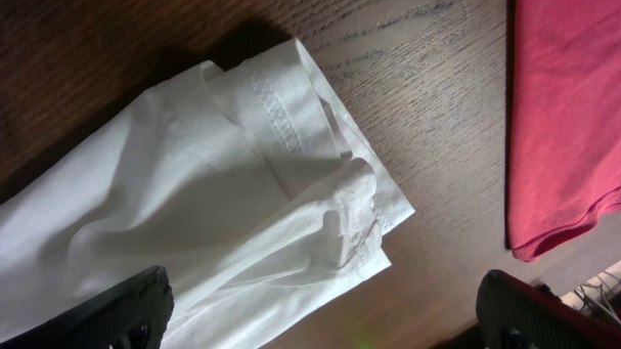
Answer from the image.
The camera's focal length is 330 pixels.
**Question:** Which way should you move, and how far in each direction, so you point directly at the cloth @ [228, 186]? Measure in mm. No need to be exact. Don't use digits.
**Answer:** Left forty millimetres, then up five millimetres.

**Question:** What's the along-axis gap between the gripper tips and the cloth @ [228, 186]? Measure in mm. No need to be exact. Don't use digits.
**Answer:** Forty-nine millimetres.

